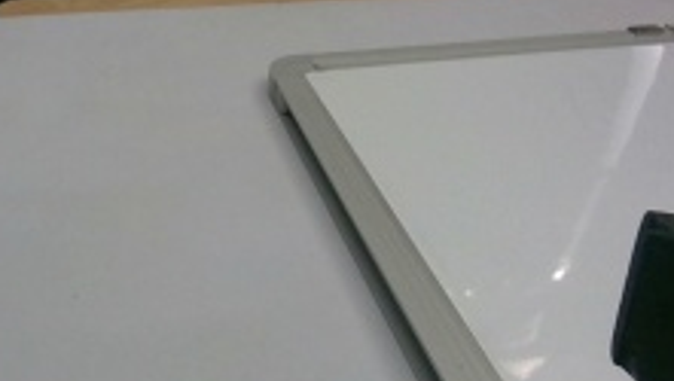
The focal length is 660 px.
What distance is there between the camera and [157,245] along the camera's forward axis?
0.773ft

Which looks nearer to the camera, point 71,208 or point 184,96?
point 71,208

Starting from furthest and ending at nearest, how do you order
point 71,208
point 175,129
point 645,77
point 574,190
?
point 645,77, point 175,129, point 574,190, point 71,208

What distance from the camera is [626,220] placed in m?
0.263

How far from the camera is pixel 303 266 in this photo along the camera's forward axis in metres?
0.234

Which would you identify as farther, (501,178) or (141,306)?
(501,178)

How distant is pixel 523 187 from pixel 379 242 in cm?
7.3

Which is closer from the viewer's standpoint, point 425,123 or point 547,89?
point 425,123

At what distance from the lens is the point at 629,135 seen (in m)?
0.316

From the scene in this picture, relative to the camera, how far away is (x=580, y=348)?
8.19 inches

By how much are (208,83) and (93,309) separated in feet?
0.543

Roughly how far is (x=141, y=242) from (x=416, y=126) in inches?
5.33

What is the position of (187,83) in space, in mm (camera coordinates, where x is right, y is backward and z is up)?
(-79, -340, 56)

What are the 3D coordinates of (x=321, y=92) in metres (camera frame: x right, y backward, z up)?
(-0.009, -0.323, 0.047)

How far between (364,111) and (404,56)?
64mm

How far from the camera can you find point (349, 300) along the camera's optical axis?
224mm

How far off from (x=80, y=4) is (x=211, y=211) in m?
0.292

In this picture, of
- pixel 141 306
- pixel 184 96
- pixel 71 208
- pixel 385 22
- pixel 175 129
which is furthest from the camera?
pixel 385 22

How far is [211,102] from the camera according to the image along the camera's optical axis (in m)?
0.326

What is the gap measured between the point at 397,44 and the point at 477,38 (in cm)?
5.0

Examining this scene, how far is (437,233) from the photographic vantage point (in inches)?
9.70

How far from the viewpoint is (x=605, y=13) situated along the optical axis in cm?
46.5

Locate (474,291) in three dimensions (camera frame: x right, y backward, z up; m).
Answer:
(0.043, -0.224, -0.033)
